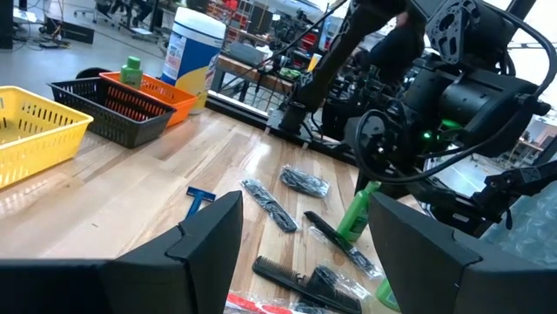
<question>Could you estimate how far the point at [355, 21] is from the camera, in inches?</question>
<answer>~21.1 in.</answer>
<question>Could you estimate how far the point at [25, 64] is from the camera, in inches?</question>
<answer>~94.6 in.</answer>
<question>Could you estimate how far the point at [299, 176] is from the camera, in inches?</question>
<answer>~21.9 in.</answer>
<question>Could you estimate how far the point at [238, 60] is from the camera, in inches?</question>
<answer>~68.8 in.</answer>
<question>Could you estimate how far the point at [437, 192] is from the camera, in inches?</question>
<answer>~12.2 in.</answer>
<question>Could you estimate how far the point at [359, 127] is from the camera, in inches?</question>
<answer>~13.4 in.</answer>
